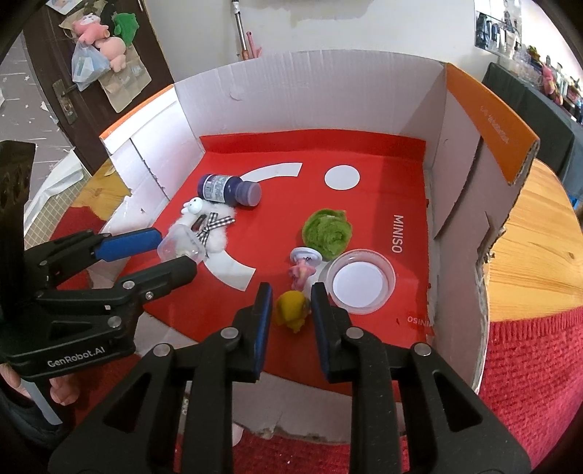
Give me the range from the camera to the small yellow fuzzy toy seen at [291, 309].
117 mm
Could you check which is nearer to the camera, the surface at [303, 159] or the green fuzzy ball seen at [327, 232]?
the green fuzzy ball seen at [327, 232]
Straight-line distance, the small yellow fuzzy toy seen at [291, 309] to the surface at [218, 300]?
59 mm
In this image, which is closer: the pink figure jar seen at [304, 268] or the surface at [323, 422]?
the surface at [323, 422]
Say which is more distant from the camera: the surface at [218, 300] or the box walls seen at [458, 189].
the surface at [218, 300]
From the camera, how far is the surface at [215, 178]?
188 mm
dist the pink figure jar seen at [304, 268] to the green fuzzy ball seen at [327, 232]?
26 mm
